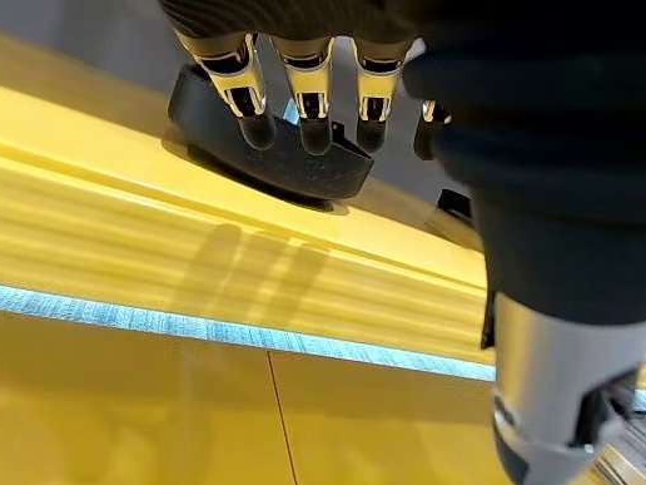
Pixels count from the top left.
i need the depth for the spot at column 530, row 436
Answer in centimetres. Roughly 7.6 centimetres.
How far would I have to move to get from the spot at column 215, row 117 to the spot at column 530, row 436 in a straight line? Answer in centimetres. About 22.6 centimetres, straight-line.
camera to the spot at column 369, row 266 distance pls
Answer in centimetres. 19.2 centimetres or so.
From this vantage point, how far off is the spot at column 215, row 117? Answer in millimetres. That's 240 millimetres.
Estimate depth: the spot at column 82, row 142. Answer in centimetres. I'd say 17.3 centimetres.
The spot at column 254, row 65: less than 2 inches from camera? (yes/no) no
